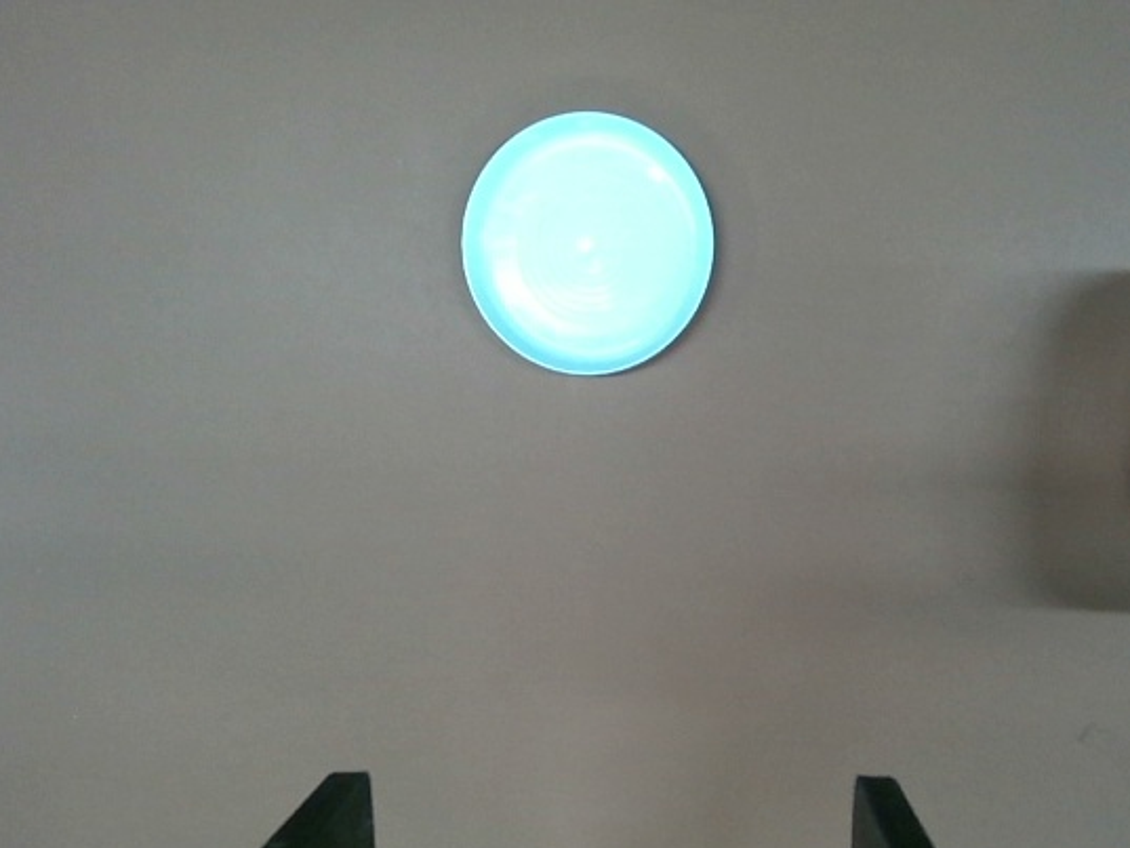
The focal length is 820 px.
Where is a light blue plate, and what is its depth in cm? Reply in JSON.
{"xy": [588, 219], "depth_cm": 60.0}
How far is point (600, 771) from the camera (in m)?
0.688
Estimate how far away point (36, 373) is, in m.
0.653
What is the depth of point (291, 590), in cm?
67.5
